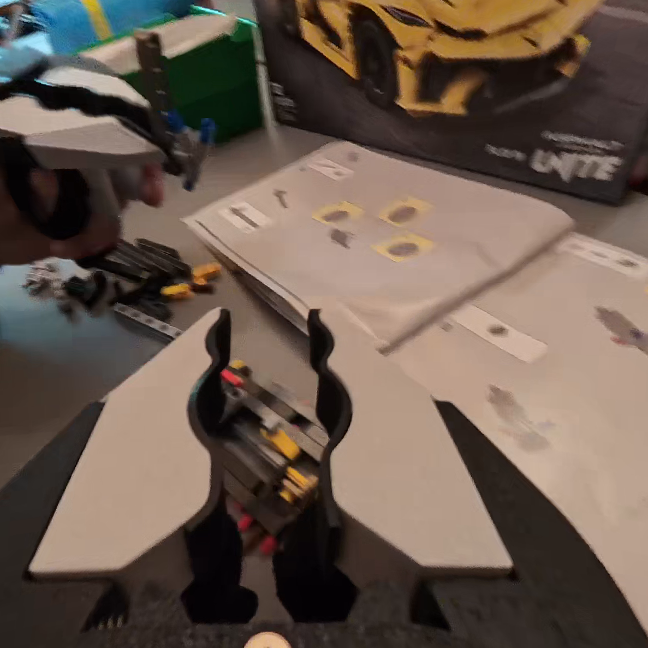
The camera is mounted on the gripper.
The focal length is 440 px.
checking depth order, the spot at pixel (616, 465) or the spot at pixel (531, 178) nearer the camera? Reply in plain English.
It looks like the spot at pixel (616, 465) is nearer.
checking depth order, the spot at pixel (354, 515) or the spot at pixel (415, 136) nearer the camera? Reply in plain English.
It looks like the spot at pixel (354, 515) is nearer.
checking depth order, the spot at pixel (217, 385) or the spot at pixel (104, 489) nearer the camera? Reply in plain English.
It looks like the spot at pixel (104, 489) is nearer.
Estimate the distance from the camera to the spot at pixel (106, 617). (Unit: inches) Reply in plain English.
That's 2.1 in.
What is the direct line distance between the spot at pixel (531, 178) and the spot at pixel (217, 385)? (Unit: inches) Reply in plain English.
Best guess: 13.8 in.
